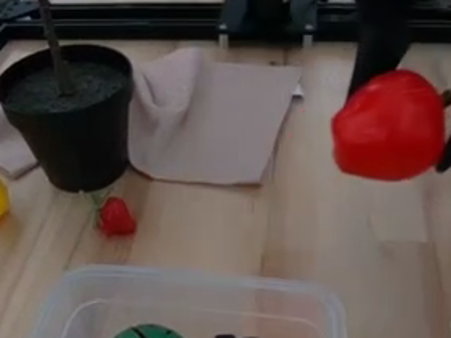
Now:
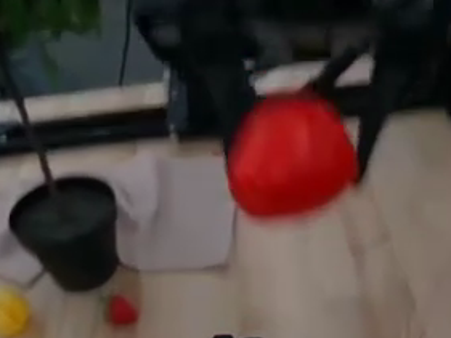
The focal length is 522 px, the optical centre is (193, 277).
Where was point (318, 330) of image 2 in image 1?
[363, 279]
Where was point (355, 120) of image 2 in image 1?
[449, 47]
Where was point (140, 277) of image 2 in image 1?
[150, 186]
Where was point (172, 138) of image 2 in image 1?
[221, 40]
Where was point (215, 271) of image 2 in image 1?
[244, 190]
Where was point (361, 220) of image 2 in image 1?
hidden
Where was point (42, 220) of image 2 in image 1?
[37, 91]
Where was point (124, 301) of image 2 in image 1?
[124, 208]
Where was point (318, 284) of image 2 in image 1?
[372, 223]
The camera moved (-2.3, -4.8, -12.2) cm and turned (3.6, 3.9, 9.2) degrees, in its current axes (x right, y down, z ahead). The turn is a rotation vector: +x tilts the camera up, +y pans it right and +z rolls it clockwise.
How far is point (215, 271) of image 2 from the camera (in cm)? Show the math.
Match in image 1: (244, 190)
Lens distortion: small
Corrected for the turn = (244, 190) rotated by (-3.6, -3.9, -9.2) degrees = (196, 219)
Disparity in y = 219 − 271 = -52 px
Pixels from centre = 219 − 277 = -58 px
Depth = (focal length × move down − pixels from centre × move ahead) / disparity = (522 × (-4.8) − (-58) × (-12.2)) / (-52) = (-2505.6 − 707.6) / (-52) = -3213.2 / (-52) = 61.8 cm
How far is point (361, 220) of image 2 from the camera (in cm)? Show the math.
Match in image 1: hidden, so can't triangulate
Depth ≈ 64.6 cm
